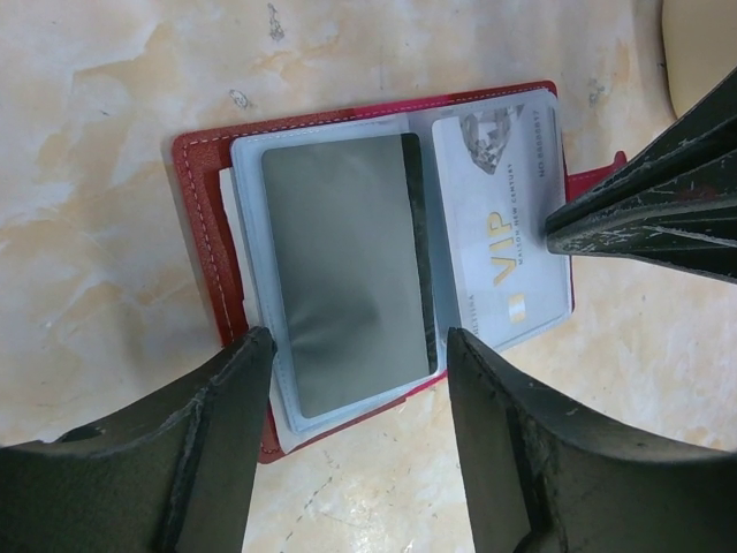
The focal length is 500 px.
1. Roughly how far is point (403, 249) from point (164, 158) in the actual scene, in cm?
around 7.8 cm
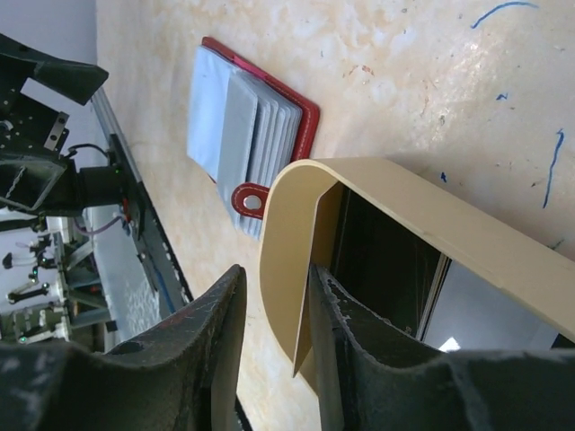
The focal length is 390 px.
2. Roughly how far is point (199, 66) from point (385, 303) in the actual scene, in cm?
around 22.9 cm
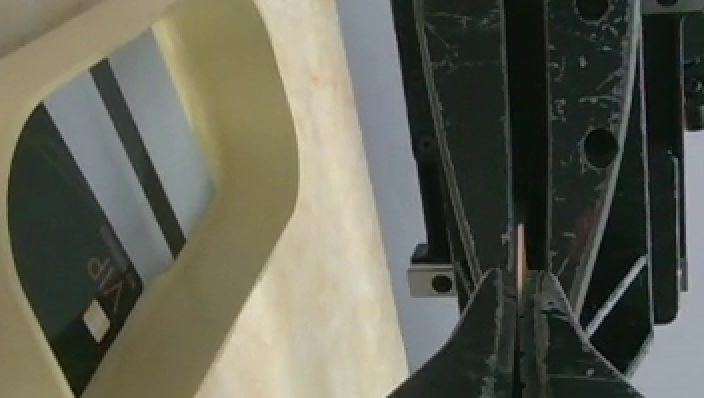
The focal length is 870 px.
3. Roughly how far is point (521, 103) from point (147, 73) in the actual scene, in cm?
around 18.0 cm
